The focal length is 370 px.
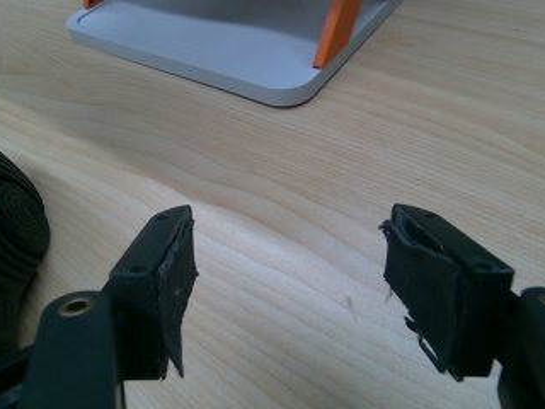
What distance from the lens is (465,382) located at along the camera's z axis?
0.134 m

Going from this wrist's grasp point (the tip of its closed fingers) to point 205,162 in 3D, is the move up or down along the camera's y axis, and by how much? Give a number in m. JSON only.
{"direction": "up", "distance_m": 0.030}

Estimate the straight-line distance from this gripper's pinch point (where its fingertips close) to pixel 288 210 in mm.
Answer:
73

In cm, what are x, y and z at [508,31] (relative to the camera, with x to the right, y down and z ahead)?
(16.9, -12.4, 26.9)

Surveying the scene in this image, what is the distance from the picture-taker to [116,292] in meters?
0.067

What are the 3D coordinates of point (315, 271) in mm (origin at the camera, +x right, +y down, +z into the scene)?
(19, 30, 164)

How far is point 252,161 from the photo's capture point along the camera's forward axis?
0.685 feet

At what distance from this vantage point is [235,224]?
18.3 centimetres

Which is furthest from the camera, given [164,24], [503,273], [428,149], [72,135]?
[164,24]

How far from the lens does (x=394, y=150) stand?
0.206 metres

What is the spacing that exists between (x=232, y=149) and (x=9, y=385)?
17.0 cm

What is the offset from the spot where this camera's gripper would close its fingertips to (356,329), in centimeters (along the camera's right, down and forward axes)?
(2.8, 4.3, 3.5)

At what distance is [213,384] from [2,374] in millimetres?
92

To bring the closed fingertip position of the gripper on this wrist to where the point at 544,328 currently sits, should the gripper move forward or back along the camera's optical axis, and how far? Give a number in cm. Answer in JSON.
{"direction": "back", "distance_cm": 5.3}

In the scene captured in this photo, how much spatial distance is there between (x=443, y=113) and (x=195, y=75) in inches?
6.42

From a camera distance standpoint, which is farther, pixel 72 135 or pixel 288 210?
pixel 72 135

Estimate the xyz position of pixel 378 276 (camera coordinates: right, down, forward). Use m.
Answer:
(0.046, 0.031, 0.161)

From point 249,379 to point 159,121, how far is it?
0.167 metres

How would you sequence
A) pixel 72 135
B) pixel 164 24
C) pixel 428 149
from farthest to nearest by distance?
pixel 164 24
pixel 72 135
pixel 428 149

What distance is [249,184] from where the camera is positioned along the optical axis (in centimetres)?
19.8

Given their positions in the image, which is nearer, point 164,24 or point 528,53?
point 528,53

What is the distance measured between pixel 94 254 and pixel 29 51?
0.785ft

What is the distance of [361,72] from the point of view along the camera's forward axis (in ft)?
0.827

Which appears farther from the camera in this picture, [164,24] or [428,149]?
[164,24]

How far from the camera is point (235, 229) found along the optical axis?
181mm

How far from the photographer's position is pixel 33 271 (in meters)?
0.162

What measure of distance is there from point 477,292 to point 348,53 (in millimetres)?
224
